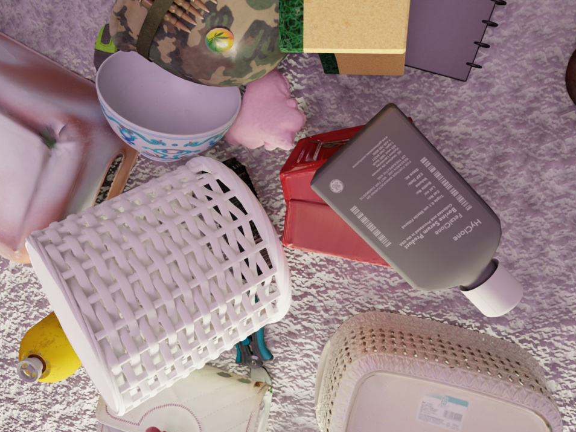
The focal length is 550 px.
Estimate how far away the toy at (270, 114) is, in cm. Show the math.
Edge pixels: (278, 70), (245, 147)
Actual span ≈ 8.7 cm
Span in the image = √((278 - 245)² + (147 - 70)²) = 84 px
Distance = focal length × actual span / span in the image = 550 × 8.7 / 84 = 57.0 cm
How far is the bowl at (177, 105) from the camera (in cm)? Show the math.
Edge pixels: (96, 74), (233, 123)
Actual span ≈ 15.2 cm
Span in the image = √((233 - 96)² + (123 - 74)²) = 145 px
Distance = focal length × actual span / span in the image = 550 × 15.2 / 145 = 57.7 cm
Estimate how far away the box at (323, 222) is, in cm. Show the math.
Edge pixels: (358, 125), (358, 261)
Actual span ≈ 13.1 cm
Span in the image = 261 - 125 = 136 px
Distance = focal length × actual span / span in the image = 550 × 13.1 / 136 = 53.0 cm
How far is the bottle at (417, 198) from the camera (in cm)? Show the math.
Edge pixels: (348, 141), (509, 312)
Actual span ≈ 18.0 cm
Span in the image = √((509 - 348)² + (312 - 141)²) = 235 px
Distance = focal length × actual span / span in the image = 550 × 18.0 / 235 = 42.1 cm
